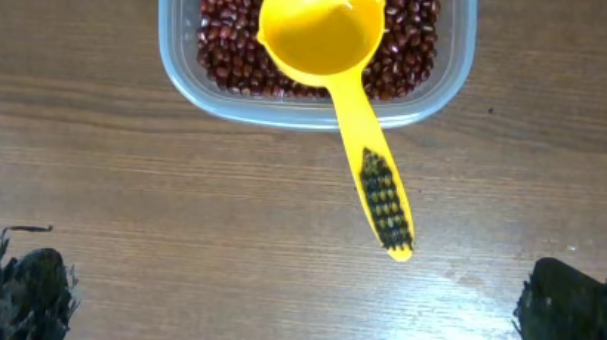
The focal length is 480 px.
How do I get my jaws over to the scoop @ (x=323, y=22)? Need all three directions. No need to be exact.
Right 1 centimetre, then up 0 centimetres, then forward 18 centimetres.
